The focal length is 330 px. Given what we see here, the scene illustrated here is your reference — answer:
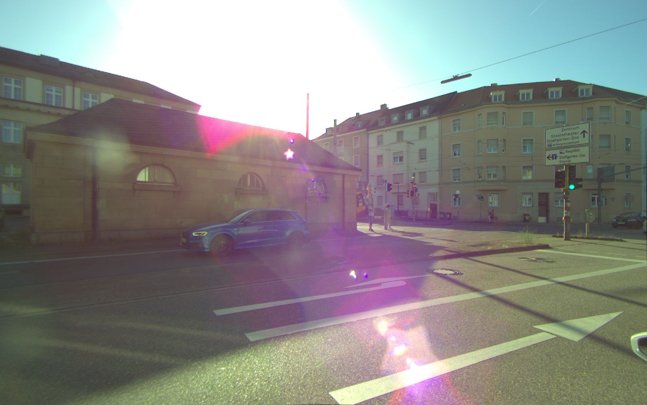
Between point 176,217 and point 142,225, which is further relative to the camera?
point 176,217

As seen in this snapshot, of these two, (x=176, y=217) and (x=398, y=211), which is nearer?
(x=176, y=217)

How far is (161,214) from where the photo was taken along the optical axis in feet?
44.1

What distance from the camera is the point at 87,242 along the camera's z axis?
1138 centimetres

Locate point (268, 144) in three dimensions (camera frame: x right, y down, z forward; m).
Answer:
(-3.11, -3.14, 17.97)

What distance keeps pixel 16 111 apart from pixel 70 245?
28.8m

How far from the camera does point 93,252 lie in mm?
9809

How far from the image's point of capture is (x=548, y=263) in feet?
27.9

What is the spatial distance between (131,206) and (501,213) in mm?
43669

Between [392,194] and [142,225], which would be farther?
[392,194]

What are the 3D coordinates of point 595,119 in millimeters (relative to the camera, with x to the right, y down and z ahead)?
(33174, -10069, 40807)

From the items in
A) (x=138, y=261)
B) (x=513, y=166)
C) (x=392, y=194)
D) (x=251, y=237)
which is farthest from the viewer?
(x=392, y=194)

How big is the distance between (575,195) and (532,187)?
4936 millimetres

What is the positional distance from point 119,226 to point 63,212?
1766mm

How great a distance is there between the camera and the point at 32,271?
23.7ft

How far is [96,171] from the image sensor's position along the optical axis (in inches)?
470

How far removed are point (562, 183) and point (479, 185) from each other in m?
9.84

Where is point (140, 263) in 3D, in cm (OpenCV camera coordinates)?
(-461, 140, 825)

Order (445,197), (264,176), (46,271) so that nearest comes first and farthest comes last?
1. (46,271)
2. (264,176)
3. (445,197)

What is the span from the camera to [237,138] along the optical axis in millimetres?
16747

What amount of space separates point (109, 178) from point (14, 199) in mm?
26763

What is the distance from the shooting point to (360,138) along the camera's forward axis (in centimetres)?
5976

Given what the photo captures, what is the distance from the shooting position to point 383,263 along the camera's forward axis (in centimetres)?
816
